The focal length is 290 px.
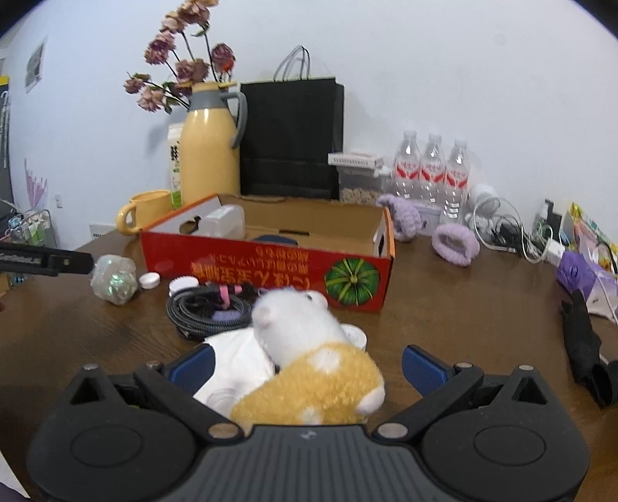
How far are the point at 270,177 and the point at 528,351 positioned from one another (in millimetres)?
630

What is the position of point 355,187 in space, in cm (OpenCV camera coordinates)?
(9.9, -19.8, 60.1)

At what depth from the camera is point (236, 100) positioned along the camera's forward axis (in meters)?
0.609

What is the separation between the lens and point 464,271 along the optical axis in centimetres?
43.5

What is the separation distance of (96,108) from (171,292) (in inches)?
46.51

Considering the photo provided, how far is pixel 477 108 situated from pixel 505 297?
1.608ft

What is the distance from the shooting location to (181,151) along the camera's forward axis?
539mm

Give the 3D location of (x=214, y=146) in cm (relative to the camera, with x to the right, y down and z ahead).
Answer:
(-19.6, -27.4, 52.6)

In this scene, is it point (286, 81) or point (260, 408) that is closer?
point (260, 408)

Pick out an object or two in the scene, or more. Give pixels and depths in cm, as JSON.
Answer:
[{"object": "box", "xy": [270, 267], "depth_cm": 31.8}]

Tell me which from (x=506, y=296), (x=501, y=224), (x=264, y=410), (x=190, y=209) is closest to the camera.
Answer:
(x=264, y=410)

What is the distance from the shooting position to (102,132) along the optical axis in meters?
0.865

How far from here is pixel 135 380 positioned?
0.251 feet

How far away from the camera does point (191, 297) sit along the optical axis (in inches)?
11.17

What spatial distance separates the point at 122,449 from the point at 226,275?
0.305 metres

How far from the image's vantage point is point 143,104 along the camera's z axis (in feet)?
1.717

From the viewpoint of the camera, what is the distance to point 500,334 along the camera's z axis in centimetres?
28.6

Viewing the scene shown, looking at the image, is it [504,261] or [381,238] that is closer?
[381,238]
